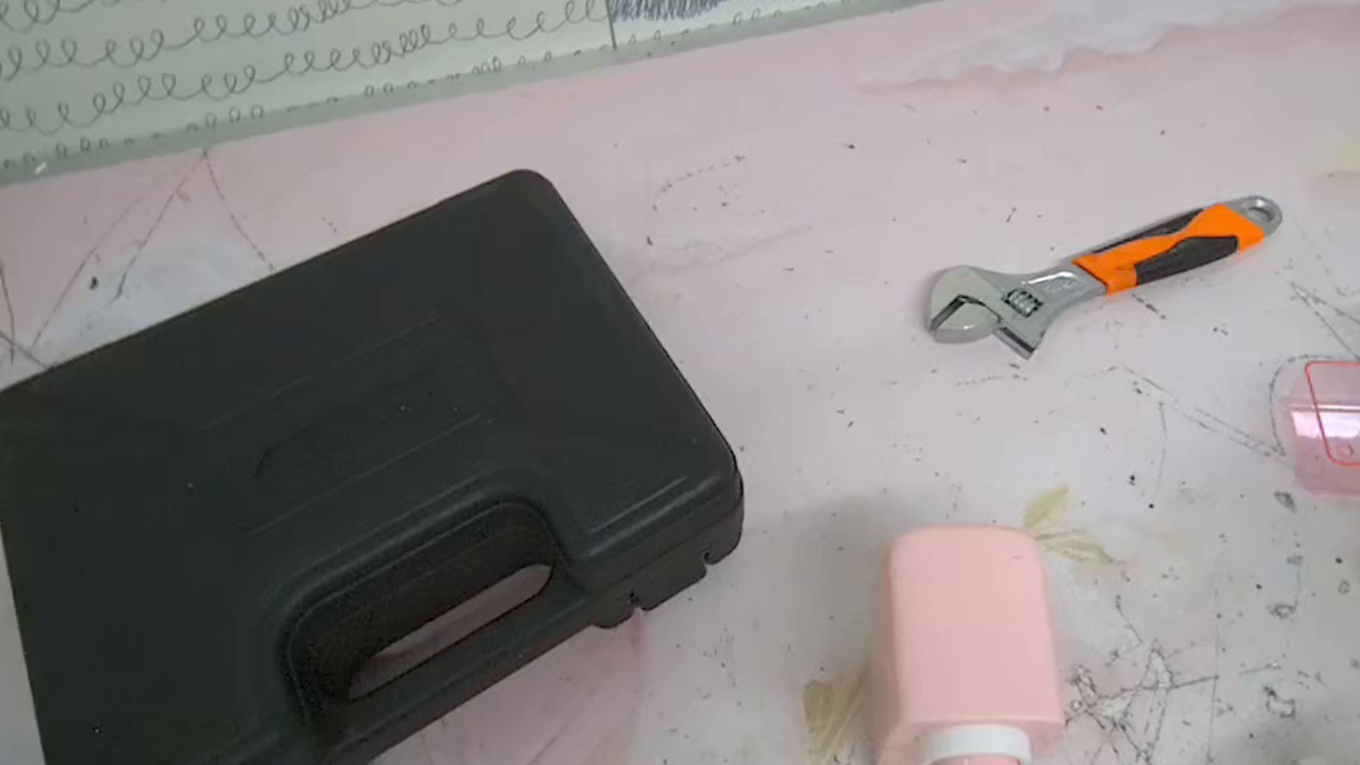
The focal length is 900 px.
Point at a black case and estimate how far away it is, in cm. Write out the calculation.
Position in the image: (421, 421)
Edges: (244, 289), (429, 722)
Size in the image = √((429 − 244)² + (722 − 289)²) = 471 px
Physical size ≈ 18.4 cm
Depth = focal length × physical size / size in the image = 900 × 18.4 / 471 = 35.2 cm
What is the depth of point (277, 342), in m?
0.350
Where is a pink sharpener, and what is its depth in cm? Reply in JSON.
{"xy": [972, 692], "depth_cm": 27.0}
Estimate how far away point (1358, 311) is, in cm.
45.1
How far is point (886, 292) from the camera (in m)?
0.454
